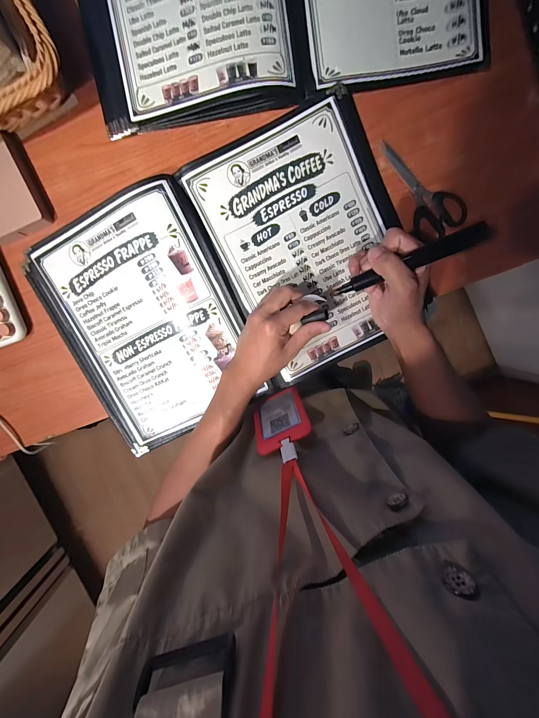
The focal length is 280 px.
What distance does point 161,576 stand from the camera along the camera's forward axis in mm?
224

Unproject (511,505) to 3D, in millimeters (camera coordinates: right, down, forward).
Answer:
(213, 129, 246)

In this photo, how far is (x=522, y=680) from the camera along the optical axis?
12.4 cm

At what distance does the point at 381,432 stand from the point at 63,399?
0.448 metres

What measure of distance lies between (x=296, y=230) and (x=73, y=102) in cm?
33.3

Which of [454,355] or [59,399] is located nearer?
[59,399]

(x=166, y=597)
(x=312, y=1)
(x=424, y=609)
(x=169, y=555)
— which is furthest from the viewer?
(x=312, y=1)

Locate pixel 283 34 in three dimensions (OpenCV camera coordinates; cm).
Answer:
(1.6, -38.1, 32.8)

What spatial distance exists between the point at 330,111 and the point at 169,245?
26.1 cm

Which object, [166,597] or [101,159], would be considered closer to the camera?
[166,597]

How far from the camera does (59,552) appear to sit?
1.249 metres

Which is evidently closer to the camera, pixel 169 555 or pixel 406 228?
pixel 169 555

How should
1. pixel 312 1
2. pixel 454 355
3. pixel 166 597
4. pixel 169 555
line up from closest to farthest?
pixel 166 597 < pixel 169 555 < pixel 312 1 < pixel 454 355

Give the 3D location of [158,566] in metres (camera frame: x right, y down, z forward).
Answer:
(-0.091, 0.171, 0.230)

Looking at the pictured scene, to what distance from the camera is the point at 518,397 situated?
1.326 metres

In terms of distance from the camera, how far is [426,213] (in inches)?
14.95

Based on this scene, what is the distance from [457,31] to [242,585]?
25.16 inches

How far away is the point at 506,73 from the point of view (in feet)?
1.163

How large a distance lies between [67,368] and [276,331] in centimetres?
31.9

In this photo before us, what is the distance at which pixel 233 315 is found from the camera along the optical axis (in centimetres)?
37.9

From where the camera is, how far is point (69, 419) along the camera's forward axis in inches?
16.78

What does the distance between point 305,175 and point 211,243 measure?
15.1cm

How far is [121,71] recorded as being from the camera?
34.5 cm
